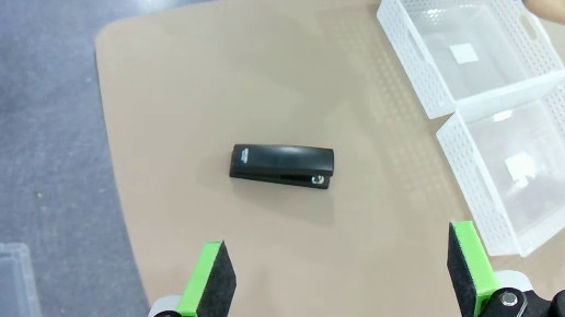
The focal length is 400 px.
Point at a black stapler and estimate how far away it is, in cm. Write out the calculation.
Location: (286, 165)
Edges: (231, 158), (333, 169)
Span in pixels = sqrt((333 - 231)^2 + (169 - 158)^2) = 103 px
Actual span: about 11.3 cm
Distance from the camera = focal length * actual span / span in pixels = 400 * 11.3 / 103 = 43.9 cm
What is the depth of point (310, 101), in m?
0.524
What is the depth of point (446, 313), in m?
0.450
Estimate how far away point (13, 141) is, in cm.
120.8
